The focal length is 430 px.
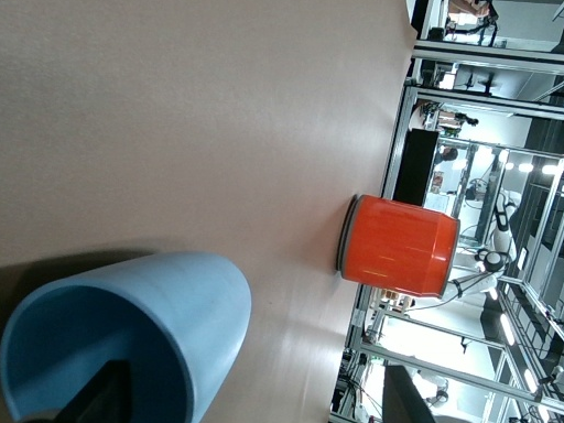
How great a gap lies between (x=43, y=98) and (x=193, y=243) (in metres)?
0.145

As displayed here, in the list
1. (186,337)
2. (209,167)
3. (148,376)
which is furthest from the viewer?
(209,167)

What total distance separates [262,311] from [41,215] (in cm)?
32.1

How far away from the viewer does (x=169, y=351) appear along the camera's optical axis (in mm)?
207

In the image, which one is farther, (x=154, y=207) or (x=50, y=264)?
(x=154, y=207)

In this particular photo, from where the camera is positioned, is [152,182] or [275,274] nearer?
[152,182]

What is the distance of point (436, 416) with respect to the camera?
4.80 inches

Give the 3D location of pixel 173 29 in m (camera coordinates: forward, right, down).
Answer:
(0.216, -0.054, -0.091)

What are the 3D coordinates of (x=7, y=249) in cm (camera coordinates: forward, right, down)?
(15.2, -9.9, 1.4)

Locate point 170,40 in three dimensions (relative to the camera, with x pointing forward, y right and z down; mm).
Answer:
(215, -56, -85)

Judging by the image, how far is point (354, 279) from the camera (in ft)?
2.783

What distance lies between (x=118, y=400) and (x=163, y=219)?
119mm

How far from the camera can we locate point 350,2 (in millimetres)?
526

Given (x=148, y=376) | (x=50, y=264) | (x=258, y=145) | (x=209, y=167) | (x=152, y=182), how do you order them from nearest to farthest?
(x=50, y=264) → (x=148, y=376) → (x=152, y=182) → (x=209, y=167) → (x=258, y=145)

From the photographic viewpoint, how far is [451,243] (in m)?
0.762

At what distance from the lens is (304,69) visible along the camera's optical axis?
416 millimetres

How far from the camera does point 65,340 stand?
179mm

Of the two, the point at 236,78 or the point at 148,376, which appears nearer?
the point at 148,376

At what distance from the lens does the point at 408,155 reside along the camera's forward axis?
1.846 metres

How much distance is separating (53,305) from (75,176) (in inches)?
2.07

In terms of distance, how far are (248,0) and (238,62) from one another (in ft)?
0.128

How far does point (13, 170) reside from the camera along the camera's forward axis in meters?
0.149

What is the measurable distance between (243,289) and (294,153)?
245 mm
